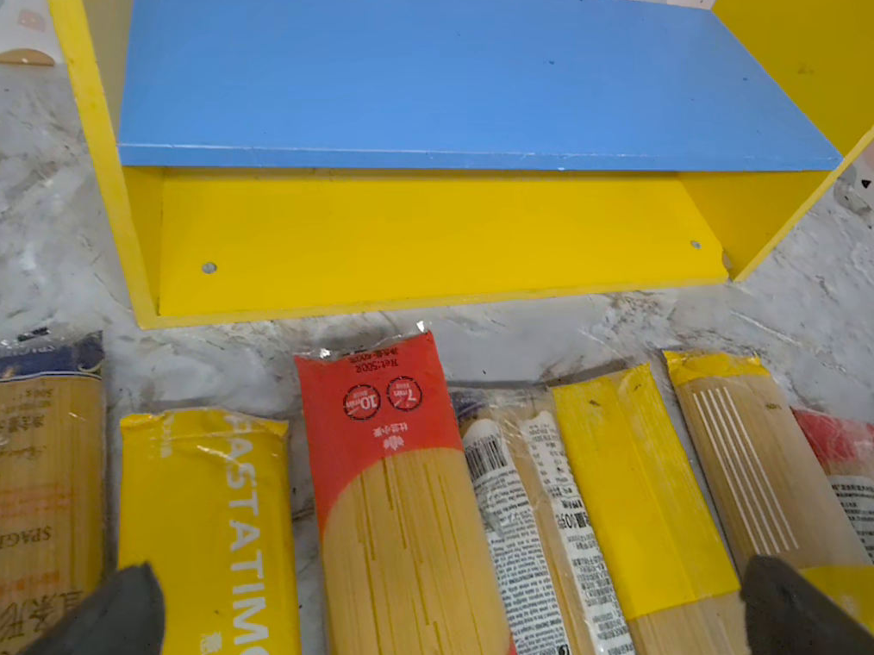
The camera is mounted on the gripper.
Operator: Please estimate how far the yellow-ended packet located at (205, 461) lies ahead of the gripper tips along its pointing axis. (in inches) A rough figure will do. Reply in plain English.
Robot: The yellow-ended packet located at (205, 461) lies ahead of the gripper tips, along the gripper axis, by 7 in.
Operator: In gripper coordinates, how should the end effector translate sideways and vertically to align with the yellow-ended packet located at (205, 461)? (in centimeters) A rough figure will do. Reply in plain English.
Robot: Aligning the claw with the yellow-ended packet located at (205, 461) in the gripper frame takes 13 cm left and 14 cm down.
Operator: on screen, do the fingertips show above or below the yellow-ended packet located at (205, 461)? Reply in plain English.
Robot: In the shot, the fingertips are below the yellow-ended packet located at (205, 461).
